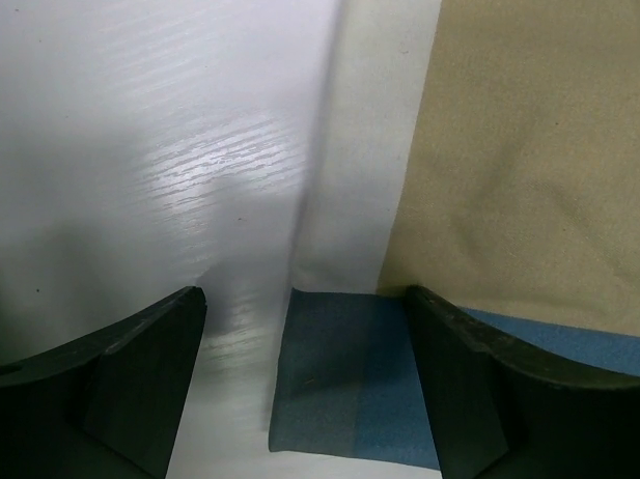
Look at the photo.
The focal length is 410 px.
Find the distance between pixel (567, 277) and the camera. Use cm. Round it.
Roughly 14 centimetres
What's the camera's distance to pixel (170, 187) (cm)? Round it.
Roughly 14 centimetres
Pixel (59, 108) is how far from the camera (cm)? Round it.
Roughly 14 centimetres
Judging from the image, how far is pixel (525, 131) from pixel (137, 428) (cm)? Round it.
Roughly 14 centimetres
